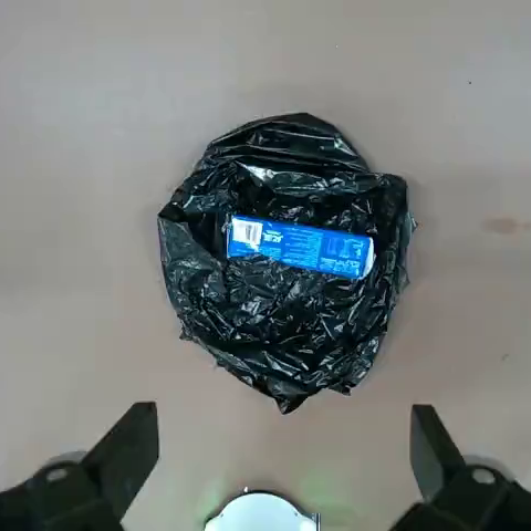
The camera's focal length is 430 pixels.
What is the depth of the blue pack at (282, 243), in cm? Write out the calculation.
Physical size ~ 18.5 cm
Opposite edges: (227, 234), (373, 259)
Apparent size = sqrt((373 - 227)**2 + (259 - 234)**2) = 148 px
Depth = focal length * physical size / apparent size = 430 * 18.5 / 148 = 53.8 cm
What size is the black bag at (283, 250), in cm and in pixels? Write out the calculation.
Physical size ~ 32.6 cm
Opposite edges: (186, 179), (387, 327)
Apparent size = sqrt((387 - 186)**2 + (327 - 179)**2) = 250 px
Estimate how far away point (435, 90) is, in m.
0.539
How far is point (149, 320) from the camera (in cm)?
62.9
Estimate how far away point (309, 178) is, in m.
0.527
